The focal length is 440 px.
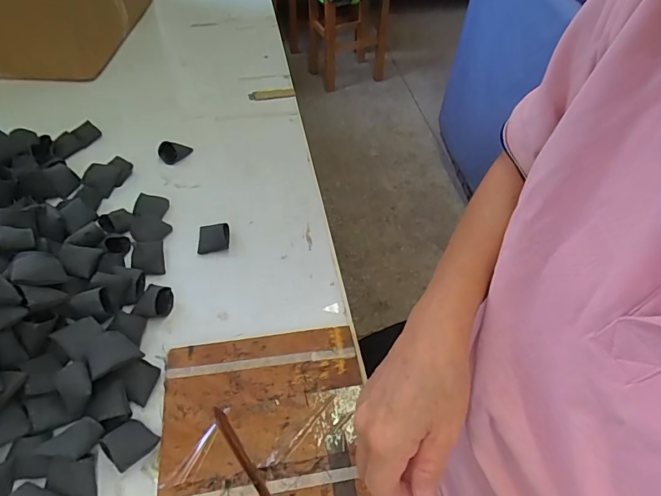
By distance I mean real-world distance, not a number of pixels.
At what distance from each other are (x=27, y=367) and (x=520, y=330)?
0.408 metres

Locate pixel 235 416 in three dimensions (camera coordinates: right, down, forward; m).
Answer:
(-0.083, 0.146, 0.381)

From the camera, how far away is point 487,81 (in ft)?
4.743

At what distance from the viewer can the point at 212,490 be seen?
1.129 feet

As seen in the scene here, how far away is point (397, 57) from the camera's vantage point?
2.215 m

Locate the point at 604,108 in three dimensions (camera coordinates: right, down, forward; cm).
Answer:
(14.4, -7.3, 23.1)

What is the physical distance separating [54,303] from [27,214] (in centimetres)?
13.5

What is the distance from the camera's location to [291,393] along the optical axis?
397 mm

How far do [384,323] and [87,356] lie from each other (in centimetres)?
103.2

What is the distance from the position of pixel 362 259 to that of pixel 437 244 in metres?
0.276

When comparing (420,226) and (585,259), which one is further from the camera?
(420,226)

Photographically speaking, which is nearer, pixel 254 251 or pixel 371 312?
pixel 254 251

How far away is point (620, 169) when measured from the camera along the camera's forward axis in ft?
0.759

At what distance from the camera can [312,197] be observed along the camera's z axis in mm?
576

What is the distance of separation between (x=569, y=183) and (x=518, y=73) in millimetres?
1357

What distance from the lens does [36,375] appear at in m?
0.375

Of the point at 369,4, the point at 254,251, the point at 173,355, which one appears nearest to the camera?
the point at 173,355

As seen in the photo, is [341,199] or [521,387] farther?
[341,199]

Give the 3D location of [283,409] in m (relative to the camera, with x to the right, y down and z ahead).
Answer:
(-0.042, 0.142, 0.387)

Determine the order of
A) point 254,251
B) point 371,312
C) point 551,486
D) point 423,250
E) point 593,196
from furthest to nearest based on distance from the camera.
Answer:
point 423,250
point 371,312
point 254,251
point 551,486
point 593,196

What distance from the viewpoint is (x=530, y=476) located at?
285mm

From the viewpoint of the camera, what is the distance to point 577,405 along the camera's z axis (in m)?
0.248

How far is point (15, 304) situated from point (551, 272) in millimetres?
423
